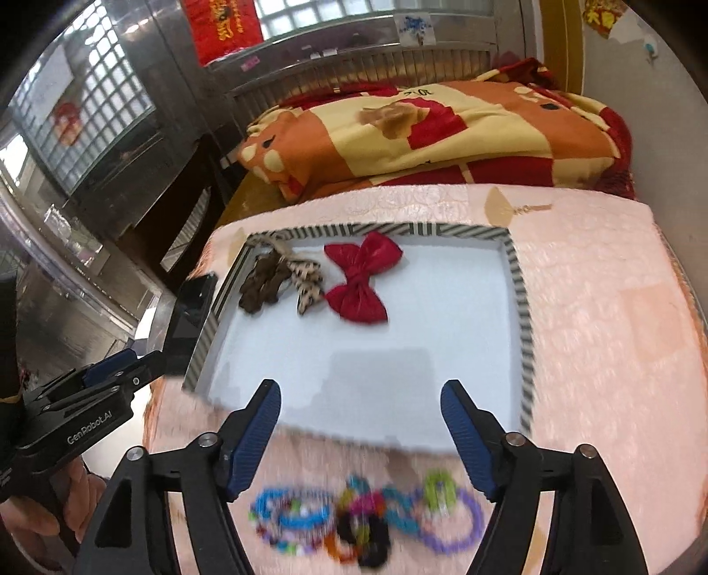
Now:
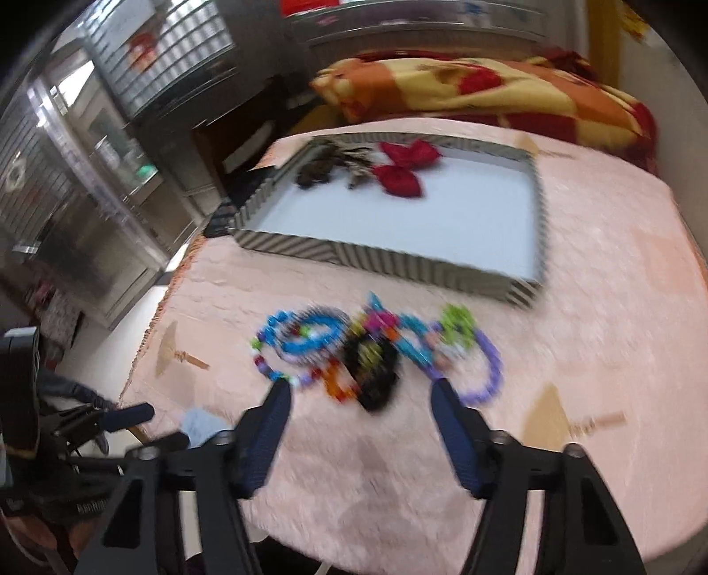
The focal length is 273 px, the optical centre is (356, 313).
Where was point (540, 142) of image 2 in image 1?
[512, 196]
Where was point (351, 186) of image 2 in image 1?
[302, 309]
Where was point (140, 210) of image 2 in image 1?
[97, 281]
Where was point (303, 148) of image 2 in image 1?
[241, 251]
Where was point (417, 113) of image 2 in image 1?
[365, 179]
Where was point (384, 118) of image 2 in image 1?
[327, 193]
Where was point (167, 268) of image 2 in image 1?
[136, 335]
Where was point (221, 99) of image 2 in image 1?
[153, 168]
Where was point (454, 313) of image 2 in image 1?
[435, 481]
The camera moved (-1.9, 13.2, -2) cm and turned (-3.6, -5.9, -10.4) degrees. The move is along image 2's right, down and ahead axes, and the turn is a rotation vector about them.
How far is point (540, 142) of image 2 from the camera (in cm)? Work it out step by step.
In image 1: (512, 196)
Lens distortion: too large to triangulate
Depth ≈ 28.7 cm
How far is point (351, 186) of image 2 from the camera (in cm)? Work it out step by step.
In image 1: (302, 309)
Lens distortion: too large to triangulate
Depth ≈ 31.5 cm
